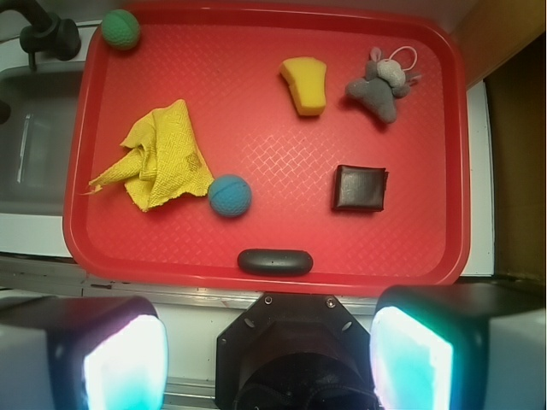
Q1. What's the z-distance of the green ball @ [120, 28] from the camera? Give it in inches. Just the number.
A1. 11.2

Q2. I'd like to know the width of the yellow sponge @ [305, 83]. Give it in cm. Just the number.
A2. 3.7

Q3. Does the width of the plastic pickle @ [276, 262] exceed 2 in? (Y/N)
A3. N

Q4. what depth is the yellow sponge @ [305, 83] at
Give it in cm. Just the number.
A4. 28.1

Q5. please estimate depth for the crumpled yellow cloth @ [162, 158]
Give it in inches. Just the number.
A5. 10.5

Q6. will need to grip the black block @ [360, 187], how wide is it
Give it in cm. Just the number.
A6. 4.7

